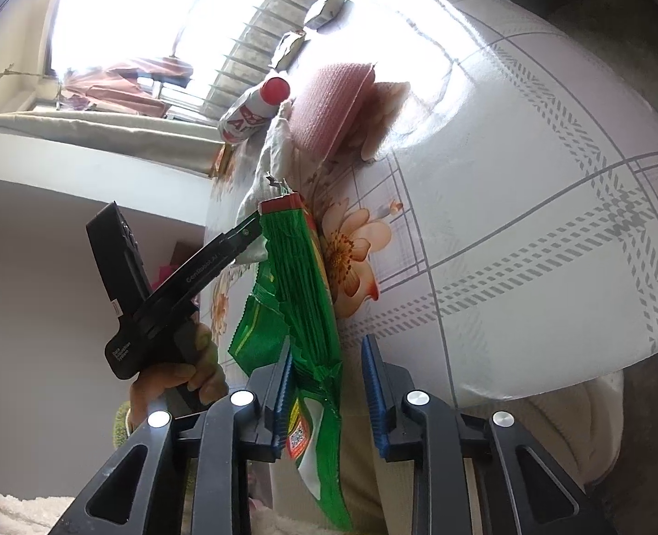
For this photo, is point <228, 106> or point <412, 218> closer to the camera?

Point <412, 218>.

Estimate the distance that separates point <228, 106> and point <254, 71>. Roughly is fine.

40 centimeters.

what's the real distance point <192, 440> to point <412, 218>
Roughly is fine.

11 centimeters.

Can you estimate how far point <412, 301> is from point <389, 262>? Roughly is fine.

2 centimeters.

Taking 3 centimeters as the threshold, is point <192, 440> beyond it from the camera?

Yes.

Depth reading at point <412, 301>? Roughly is fine.

11 centimeters.

